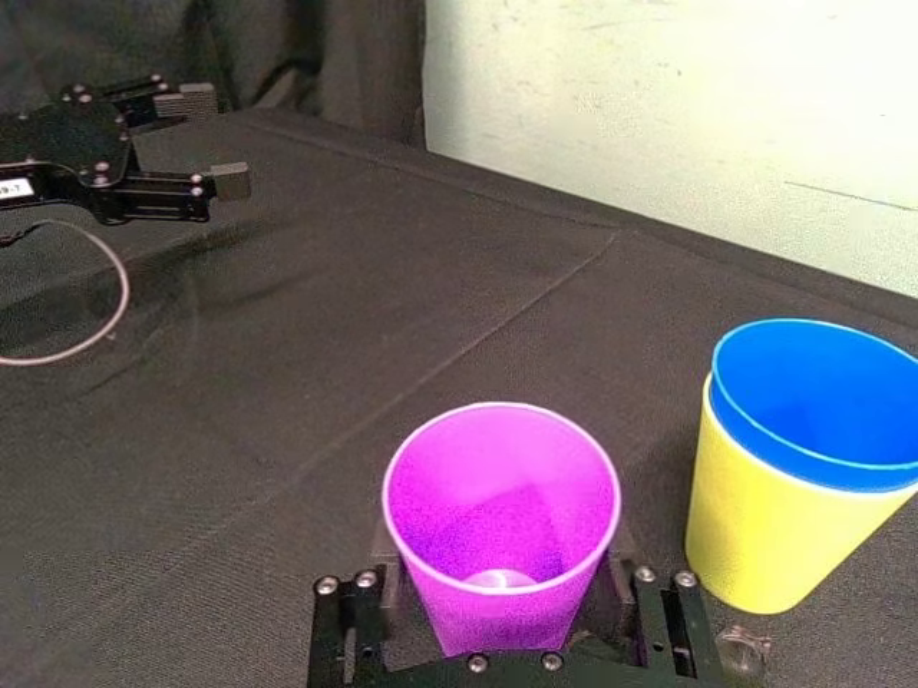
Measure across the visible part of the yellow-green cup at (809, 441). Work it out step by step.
Actual size: about 10.3 cm
Edge pixels: (790, 609), (823, 323)
Size in pixels = sqrt((823 - 790)^2 + (609 - 323)^2) = 288 px
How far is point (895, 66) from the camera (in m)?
0.503
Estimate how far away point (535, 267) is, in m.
0.404
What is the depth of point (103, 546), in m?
0.240
